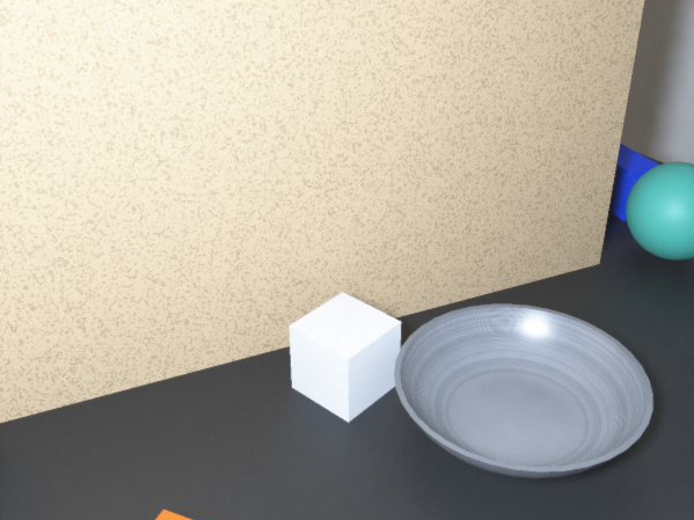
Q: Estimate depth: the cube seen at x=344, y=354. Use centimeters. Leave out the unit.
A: 43.1
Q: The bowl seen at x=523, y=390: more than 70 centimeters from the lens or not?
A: no
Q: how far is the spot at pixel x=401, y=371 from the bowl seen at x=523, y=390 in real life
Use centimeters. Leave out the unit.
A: 7.3
